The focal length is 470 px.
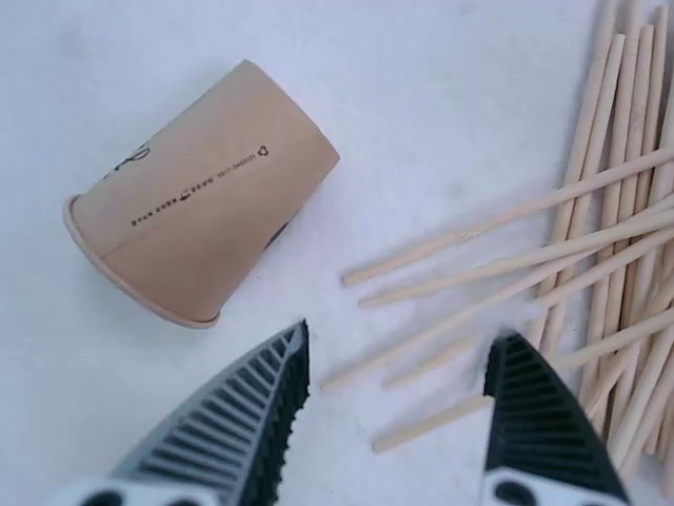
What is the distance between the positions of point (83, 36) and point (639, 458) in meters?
0.312

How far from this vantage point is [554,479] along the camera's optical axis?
79 mm

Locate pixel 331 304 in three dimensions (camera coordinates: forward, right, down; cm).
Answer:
(21.6, -0.3, 2.3)

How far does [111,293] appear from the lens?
233mm

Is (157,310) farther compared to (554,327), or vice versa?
(554,327)

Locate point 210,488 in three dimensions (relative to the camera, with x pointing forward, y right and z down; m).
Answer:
(0.078, -0.021, 0.038)

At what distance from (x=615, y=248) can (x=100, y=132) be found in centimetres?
23.3

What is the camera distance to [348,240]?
8.35 inches

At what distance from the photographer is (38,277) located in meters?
0.239

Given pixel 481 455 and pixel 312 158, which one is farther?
pixel 481 455

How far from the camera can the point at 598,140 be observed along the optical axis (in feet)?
0.616

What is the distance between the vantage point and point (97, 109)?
0.738 ft

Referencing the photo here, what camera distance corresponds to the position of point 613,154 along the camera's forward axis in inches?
7.40

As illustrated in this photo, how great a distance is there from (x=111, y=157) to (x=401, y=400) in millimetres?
177

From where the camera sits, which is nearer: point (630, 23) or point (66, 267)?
point (630, 23)

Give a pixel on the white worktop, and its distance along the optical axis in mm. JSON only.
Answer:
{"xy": [442, 115], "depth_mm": 200}

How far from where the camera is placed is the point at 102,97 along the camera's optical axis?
0.735 feet

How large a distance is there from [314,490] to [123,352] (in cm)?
11.4
